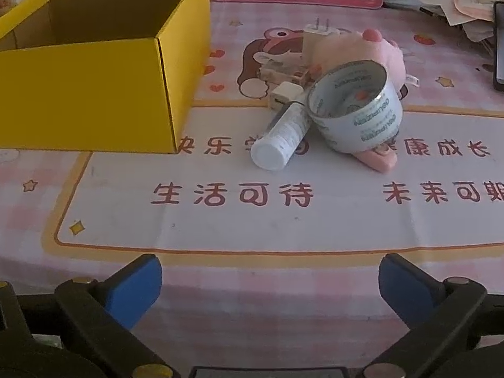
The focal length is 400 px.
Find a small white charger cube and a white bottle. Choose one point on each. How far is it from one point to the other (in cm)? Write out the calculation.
Small white charger cube: at (283, 94), depth ≈ 39.9 cm
White bottle: at (281, 138), depth ≈ 33.7 cm
Offset across the image ≈ 4.9 cm
Depth offset = 39.9 − 33.7 = 6.2 cm
Distance = √(offset across the image² + depth offset²) = √(4.9² + 6.2²) = 7.9 cm
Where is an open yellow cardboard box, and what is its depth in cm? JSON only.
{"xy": [80, 88], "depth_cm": 31.6}
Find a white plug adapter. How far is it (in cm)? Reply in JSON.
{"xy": [317, 33], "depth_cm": 46.1}
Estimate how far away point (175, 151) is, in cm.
36.4
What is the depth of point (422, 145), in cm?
38.3
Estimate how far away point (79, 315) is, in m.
0.07
